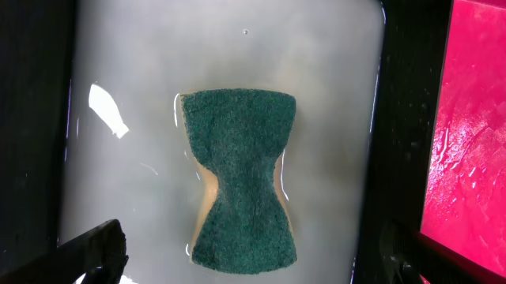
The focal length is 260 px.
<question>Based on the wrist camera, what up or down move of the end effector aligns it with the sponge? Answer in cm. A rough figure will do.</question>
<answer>up 3</answer>
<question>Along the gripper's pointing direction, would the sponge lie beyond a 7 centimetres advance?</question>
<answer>Nope.</answer>
